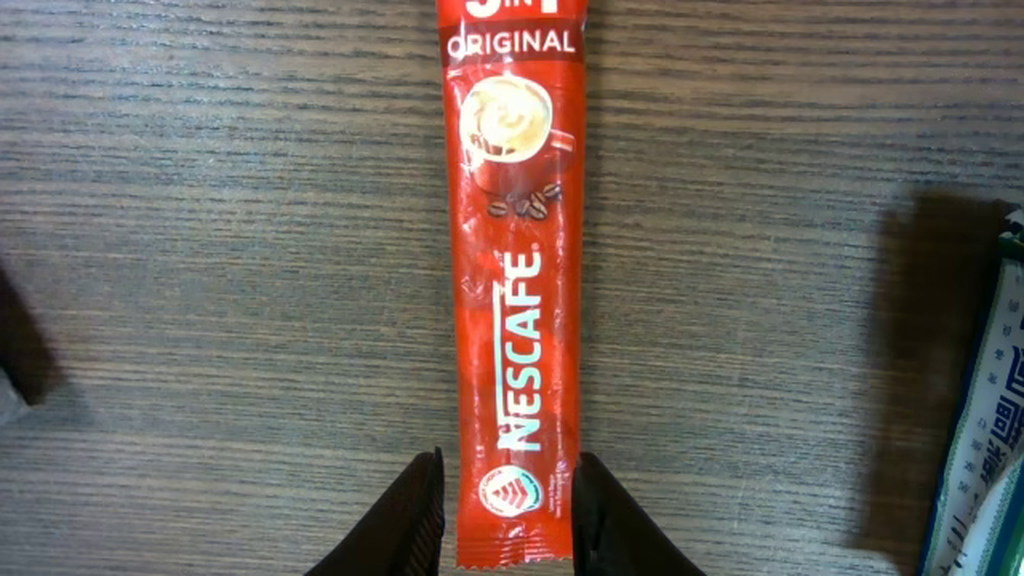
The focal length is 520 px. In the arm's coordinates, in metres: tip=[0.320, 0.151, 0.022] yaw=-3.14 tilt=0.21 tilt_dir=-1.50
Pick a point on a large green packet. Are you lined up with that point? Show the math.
Large green packet: pixel (976, 527)
Going straight down, the gripper lands at: (507, 434)
Gap right in the image ≈ 0.101 m
Gap up in the image ≈ -0.018 m
Image right, in the arm's axes = (cos(yaw), sin(yaw)) = (cos(-3.14), sin(-3.14)) = (-1.000, -0.002)
Image up, in the arm's axes = (-sin(yaw), cos(yaw)) = (0.002, -1.000)
Move = gap right × image right + gap up × image up = 0.101 × (-1.000, -0.002) + (-0.018) × (0.002, -1.000) = (-0.101, 0.018) m
New position = tip + move = (0.320, 0.151) + (-0.101, 0.018) = (0.219, 0.169) m
Distance to move = √((-0.101)² + 0.018²) = 0.103 m
Lined up (within 0.02 m)? 0.103 ≥ 0.02, so no
